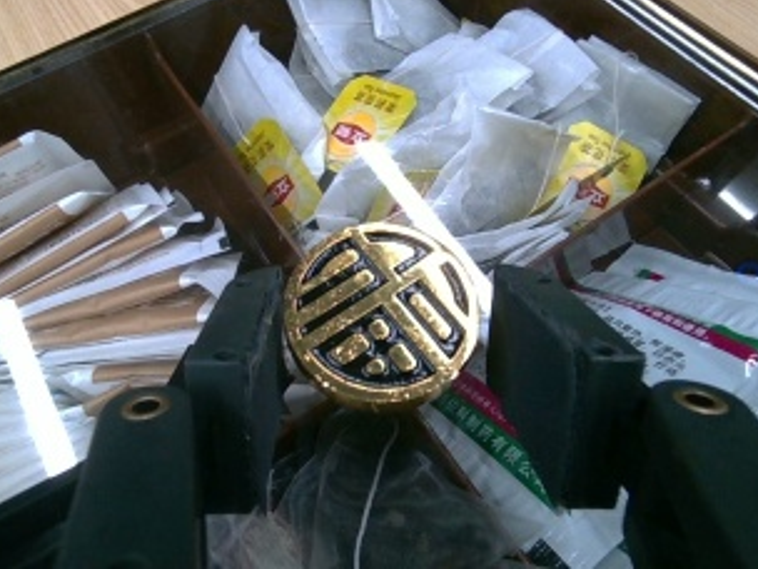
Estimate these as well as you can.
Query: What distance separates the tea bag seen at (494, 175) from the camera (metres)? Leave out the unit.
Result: 0.146
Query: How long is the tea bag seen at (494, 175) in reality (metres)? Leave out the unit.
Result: 0.036
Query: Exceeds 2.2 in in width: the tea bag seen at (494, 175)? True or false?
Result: false
